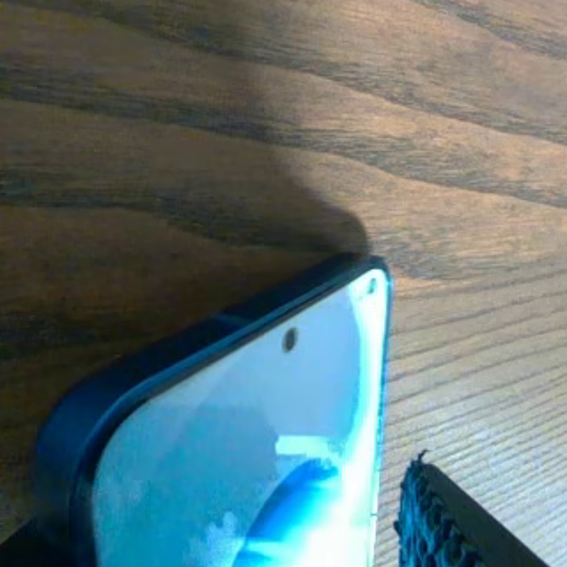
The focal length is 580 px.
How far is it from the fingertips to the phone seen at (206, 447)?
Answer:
2.8 centimeters
